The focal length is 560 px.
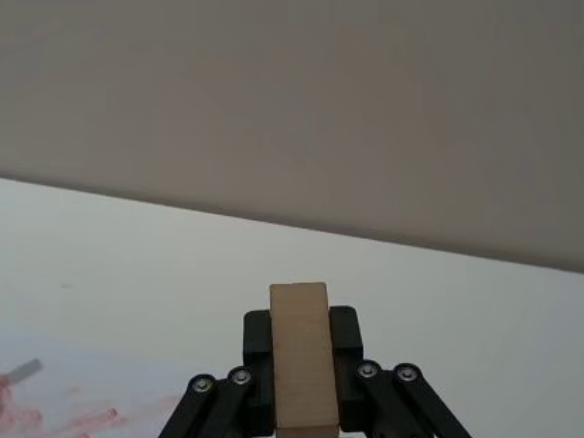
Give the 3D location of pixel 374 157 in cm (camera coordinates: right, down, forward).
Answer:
(5.8, -4.4, 39.7)

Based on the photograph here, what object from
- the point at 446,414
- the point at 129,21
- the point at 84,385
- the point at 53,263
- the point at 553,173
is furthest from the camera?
the point at 53,263

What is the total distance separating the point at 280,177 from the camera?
43.4 cm

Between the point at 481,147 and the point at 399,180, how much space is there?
0.062 m

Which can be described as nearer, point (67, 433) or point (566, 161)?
point (67, 433)

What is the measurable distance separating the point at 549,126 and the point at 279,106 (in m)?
0.178

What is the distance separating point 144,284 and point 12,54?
22.4 cm

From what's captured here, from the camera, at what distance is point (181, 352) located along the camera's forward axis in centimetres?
35.2

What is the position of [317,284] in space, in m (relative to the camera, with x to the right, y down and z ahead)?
(0.007, 0.019, 0.166)

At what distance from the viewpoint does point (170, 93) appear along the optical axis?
1.372 feet

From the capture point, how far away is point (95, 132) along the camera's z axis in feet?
1.527

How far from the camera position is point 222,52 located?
38.3 cm

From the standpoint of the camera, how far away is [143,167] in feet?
1.551

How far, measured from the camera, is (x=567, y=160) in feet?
1.158

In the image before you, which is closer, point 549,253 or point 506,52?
point 506,52

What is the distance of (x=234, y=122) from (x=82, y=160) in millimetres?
162

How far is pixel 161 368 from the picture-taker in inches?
13.47

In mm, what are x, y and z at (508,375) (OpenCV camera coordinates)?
(127, 91, 333)

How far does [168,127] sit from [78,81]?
0.273 ft

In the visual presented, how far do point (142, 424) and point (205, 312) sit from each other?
0.089m

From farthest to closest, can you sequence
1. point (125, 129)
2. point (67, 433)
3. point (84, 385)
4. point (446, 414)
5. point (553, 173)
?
1. point (125, 129)
2. point (553, 173)
3. point (84, 385)
4. point (67, 433)
5. point (446, 414)

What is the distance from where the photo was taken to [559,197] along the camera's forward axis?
37.1 cm

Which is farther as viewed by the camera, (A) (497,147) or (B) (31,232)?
(B) (31,232)
